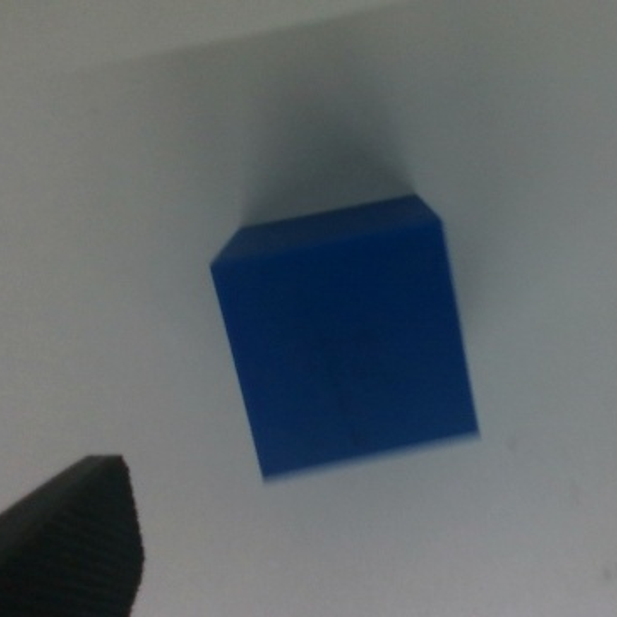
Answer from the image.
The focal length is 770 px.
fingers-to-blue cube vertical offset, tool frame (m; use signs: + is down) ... -0.016
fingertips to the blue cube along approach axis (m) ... 0.056
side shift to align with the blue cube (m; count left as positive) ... 0.021
